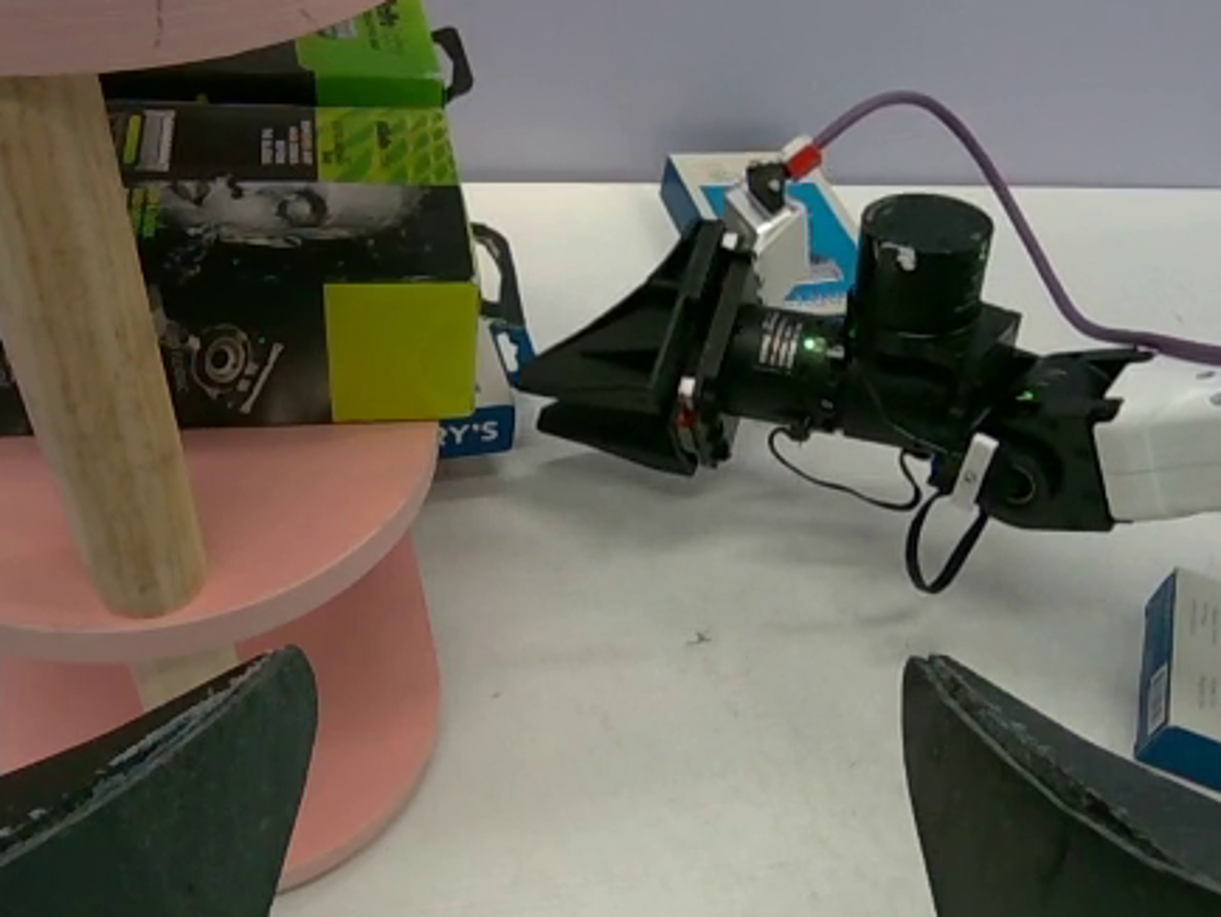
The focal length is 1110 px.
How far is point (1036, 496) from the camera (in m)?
0.480
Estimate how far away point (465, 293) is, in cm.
31.5
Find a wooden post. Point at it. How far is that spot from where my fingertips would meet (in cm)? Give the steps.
Where the fingertips would meet: pixel (612, 672), depth ≈ 14.9 cm
Wooden post: pixel (26, 158), depth ≈ 18.9 cm
Ahead = object depth − fingertip depth = 18.9 − 14.9 = 4.0 cm
Right of the fingertips ≈ -10.3 cm
Down from the fingertips ≈ -8.4 cm
Straight-line distance = √(ahead² + right² + down²) = √(4.0² + (-10.3)² + (-8.4)²) = 13.9 cm
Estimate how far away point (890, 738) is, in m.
0.533
